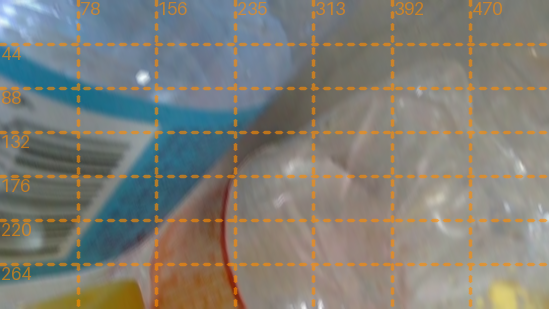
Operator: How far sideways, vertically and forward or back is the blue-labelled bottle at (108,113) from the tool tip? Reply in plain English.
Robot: To land the fingertips on the blue-labelled bottle at (108,113), translate the gripper 2.4 centimetres left, 5.7 centimetres up and 2.5 centimetres back.
